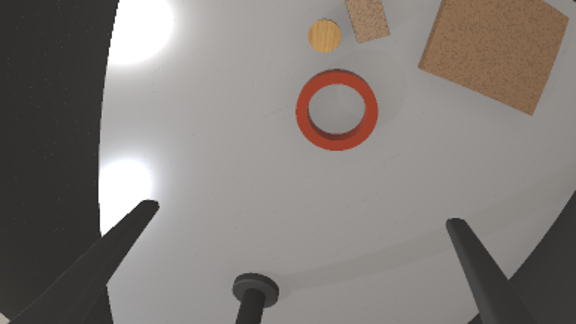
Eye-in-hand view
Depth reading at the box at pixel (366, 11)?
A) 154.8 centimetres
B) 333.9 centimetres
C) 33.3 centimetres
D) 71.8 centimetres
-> C) 33.3 centimetres
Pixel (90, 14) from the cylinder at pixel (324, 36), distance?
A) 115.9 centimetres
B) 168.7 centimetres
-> A) 115.9 centimetres
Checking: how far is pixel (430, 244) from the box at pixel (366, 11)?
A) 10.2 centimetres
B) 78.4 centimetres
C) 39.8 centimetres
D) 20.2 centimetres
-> C) 39.8 centimetres
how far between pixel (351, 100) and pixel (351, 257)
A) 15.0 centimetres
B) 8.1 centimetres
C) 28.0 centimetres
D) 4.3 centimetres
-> C) 28.0 centimetres
